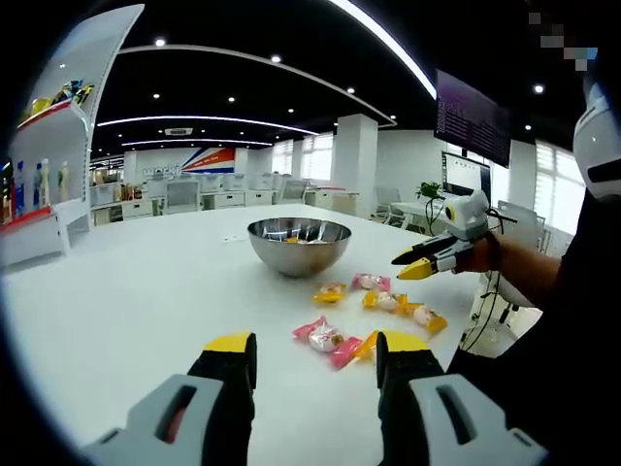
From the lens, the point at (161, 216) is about 0.83 m away.
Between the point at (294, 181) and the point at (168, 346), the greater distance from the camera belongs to the point at (294, 181).
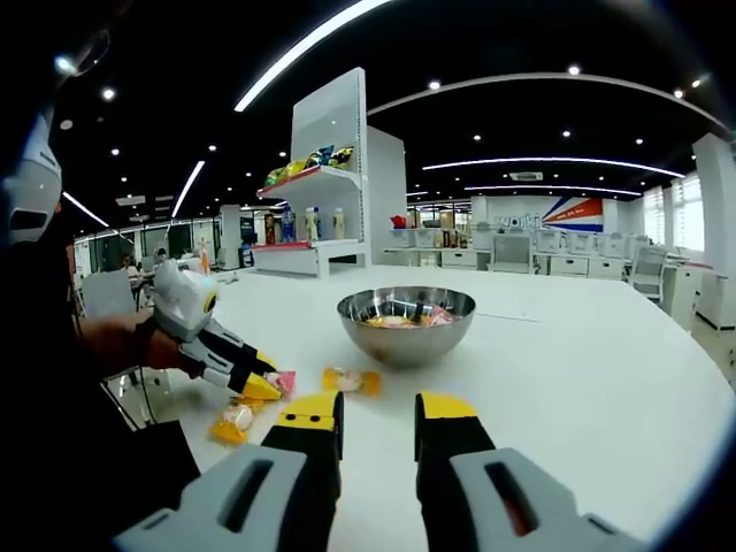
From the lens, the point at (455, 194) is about 5.52 m away.
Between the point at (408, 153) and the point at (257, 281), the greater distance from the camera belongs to the point at (408, 153).
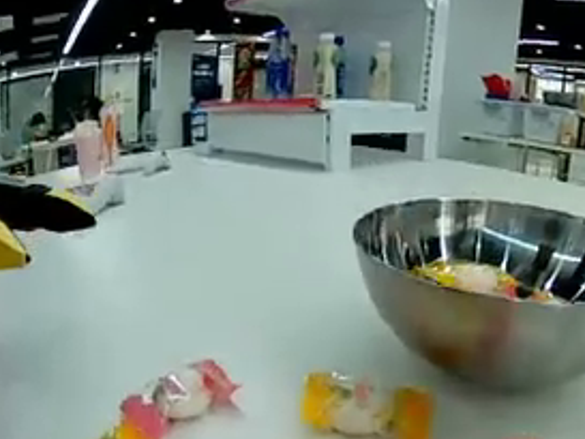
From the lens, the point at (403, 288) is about 0.21 m away.
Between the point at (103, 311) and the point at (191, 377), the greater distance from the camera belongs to the point at (103, 311).
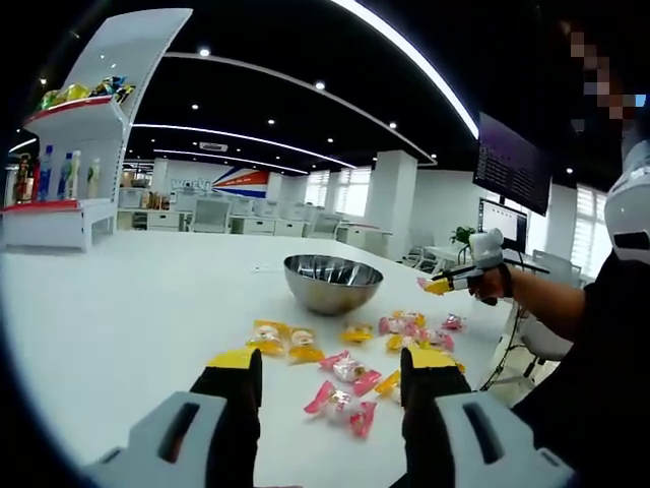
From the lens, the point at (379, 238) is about 4.04 m away.
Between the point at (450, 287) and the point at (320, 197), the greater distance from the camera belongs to the point at (320, 197).
